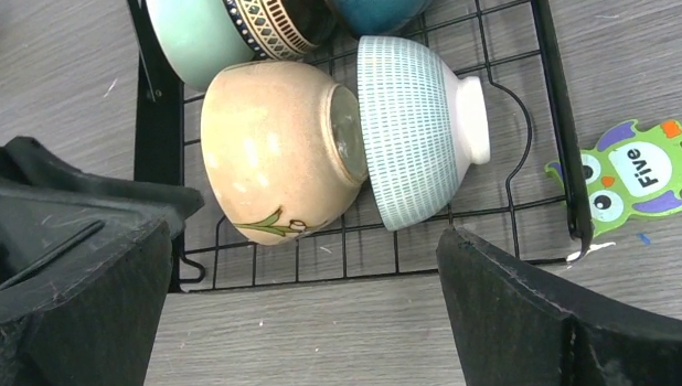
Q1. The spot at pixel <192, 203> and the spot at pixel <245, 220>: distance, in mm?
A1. About 51 millimetres.

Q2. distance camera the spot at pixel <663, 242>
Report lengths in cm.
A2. About 27.2 centimetres.

